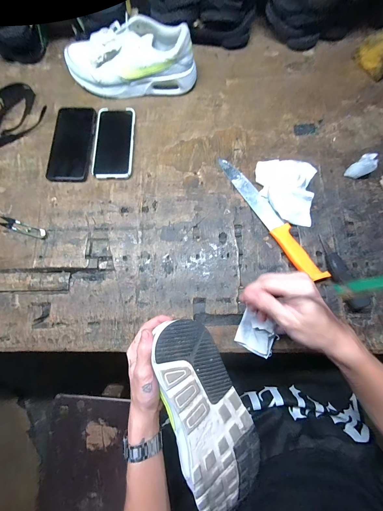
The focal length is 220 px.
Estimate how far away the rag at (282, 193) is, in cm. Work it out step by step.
Edges: (292, 160), (292, 225)
Real size parallel to the image plane ≈ 12.2 cm
Size in the image = 225 − 160 = 65 px
Distance from the camera = focal length × real size / size in the image = 220 × 12.2 / 65 = 41.3 cm
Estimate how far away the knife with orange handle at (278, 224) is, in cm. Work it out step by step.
Edges: (219, 158), (319, 281)
Real size parallel to the image plane ≈ 28.9 cm
Size in the image = √((319 − 219)² + (281 − 158)²) = 159 px
Distance from the camera = focal length × real size / size in the image = 220 × 28.9 / 159 = 40.0 cm
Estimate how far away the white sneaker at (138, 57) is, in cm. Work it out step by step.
Edges: (64, 59), (193, 51)
Real size parallel to the image plane ≈ 26.5 cm
Size in the image = √((193 − 64)² + (59 − 51)²) = 129 px
Distance from the camera = focal length × real size / size in the image = 220 × 26.5 / 129 = 45.2 cm
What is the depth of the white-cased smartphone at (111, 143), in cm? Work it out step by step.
Edges: (117, 110), (111, 179)
Real size parallel to the image plane ≈ 14.1 cm
Size in the image = √((117 − 111)² + (179 − 110)²) = 69 px
Distance from the camera = focal length × real size / size in the image = 220 × 14.1 / 69 = 45.0 cm
